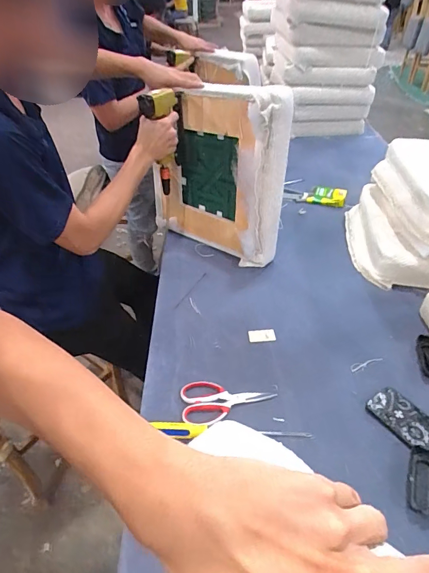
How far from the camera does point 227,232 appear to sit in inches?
46.07

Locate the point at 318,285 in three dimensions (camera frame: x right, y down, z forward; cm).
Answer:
(28.3, -0.4, 104.3)

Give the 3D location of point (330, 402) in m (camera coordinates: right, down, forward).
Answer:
(0.235, 0.236, 0.779)

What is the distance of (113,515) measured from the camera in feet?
4.35

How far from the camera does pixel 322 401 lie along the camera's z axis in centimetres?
78.1

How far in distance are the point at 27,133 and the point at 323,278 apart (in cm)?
78.8

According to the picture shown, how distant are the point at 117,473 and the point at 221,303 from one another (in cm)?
84.6

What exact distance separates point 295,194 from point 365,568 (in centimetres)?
141.9

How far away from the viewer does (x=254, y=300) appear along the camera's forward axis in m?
1.04

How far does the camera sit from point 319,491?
208 mm

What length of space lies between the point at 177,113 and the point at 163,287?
0.47 metres

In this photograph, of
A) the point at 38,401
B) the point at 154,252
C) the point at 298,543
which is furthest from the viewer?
the point at 154,252

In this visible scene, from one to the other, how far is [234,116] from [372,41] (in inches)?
45.94

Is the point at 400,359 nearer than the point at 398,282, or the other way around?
the point at 400,359

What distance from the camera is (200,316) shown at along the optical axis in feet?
3.34

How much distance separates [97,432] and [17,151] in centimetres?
63.2

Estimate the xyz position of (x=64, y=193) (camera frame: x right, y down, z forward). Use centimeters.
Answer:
(-32.6, -20.0, 83.1)

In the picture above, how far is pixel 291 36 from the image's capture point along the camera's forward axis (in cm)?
173.0

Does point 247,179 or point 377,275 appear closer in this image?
point 247,179

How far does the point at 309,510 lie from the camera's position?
202 mm

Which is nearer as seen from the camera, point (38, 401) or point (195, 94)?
point (38, 401)

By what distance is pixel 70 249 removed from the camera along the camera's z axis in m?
0.88

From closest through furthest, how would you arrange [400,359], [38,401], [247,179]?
[38,401]
[400,359]
[247,179]
